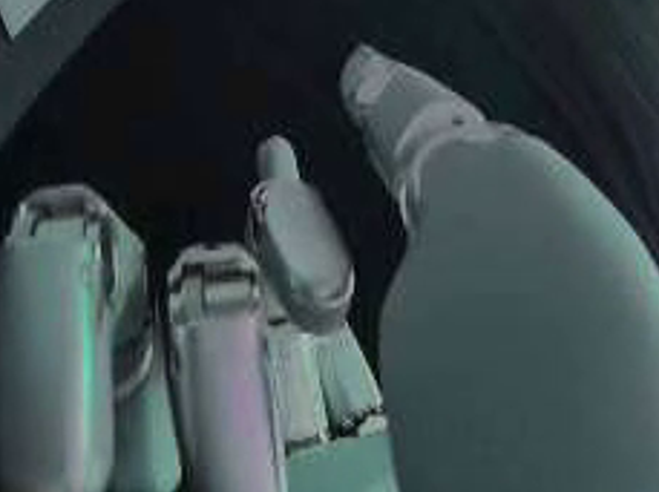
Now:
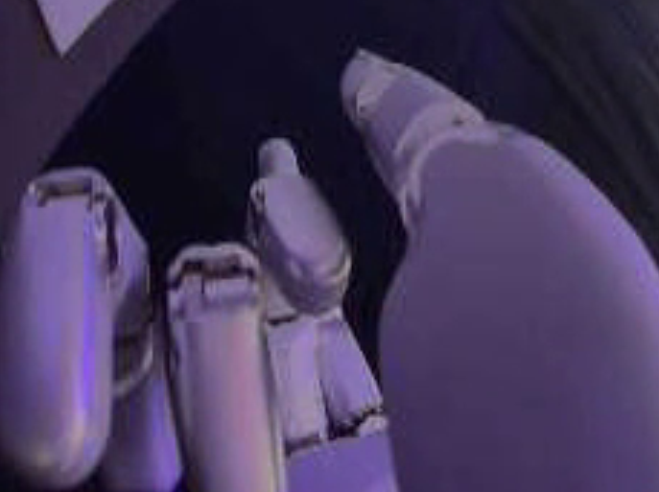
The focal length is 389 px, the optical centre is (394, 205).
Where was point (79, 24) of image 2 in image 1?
[30, 9]
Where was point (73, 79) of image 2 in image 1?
[25, 66]
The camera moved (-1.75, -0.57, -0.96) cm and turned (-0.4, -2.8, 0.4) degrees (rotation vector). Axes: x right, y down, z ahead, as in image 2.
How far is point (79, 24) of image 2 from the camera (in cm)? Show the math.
Same point in image 1: (30, 9)
Lens distortion: too large to triangulate
Estimated depth ~ 16.4 cm
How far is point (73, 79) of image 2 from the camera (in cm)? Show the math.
Same point in image 1: (25, 66)
Lens distortion: too large to triangulate
Estimated depth ~ 19.1 cm
